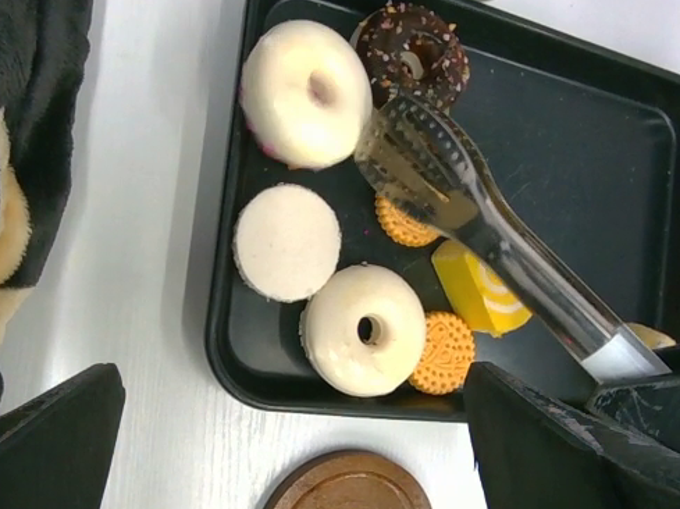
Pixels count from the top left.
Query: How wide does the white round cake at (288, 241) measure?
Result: 54 mm.
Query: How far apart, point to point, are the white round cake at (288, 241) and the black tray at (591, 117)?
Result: 249 mm.
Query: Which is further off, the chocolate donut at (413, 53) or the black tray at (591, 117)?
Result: The black tray.
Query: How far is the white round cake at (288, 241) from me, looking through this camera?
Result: 298 mm.
